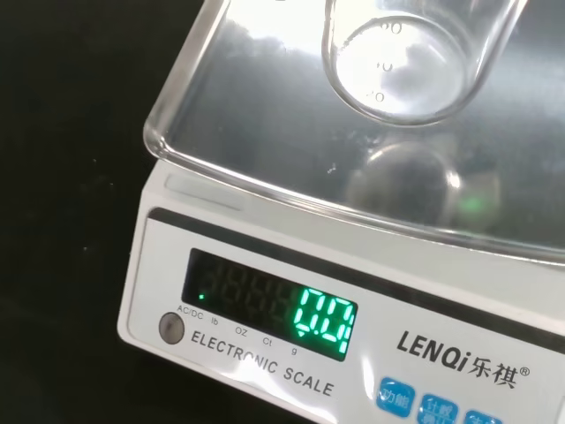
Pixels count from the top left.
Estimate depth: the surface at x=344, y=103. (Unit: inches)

approximately 8.7 inches

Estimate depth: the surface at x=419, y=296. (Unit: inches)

approximately 7.9 inches

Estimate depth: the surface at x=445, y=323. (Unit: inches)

approximately 7.8 inches

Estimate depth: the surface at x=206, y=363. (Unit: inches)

approximately 9.3 inches

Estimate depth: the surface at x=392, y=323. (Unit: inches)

approximately 8.1 inches

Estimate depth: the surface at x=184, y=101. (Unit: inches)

approximately 9.0 inches

